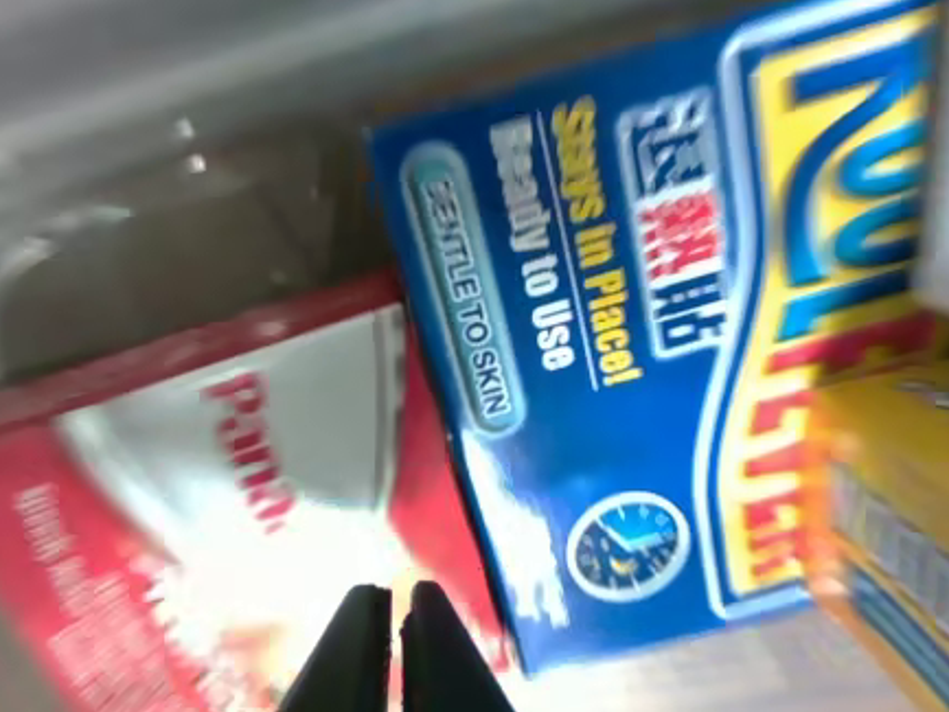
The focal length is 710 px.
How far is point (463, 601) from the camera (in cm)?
12.1
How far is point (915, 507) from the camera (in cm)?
8.9
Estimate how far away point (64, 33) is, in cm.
12.3
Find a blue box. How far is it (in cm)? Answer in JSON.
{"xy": [649, 209], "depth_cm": 10.0}
